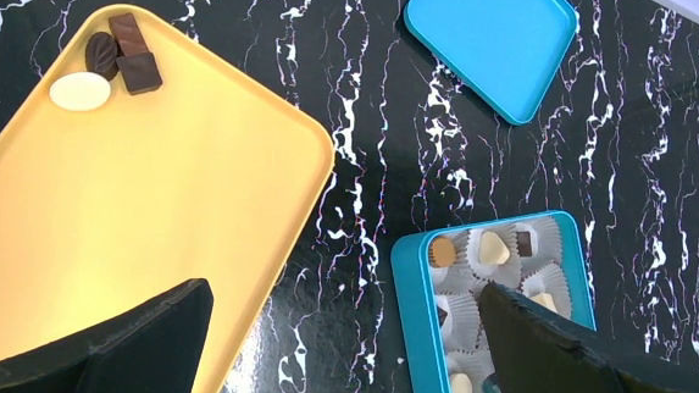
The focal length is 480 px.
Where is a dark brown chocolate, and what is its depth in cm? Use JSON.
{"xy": [123, 26], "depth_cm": 36.1}
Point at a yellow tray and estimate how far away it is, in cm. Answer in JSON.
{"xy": [194, 178], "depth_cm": 38.4}
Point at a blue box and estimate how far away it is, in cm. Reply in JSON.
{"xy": [414, 283], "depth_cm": 41.7}
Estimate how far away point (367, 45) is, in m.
0.46
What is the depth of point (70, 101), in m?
0.34
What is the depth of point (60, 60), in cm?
34.3
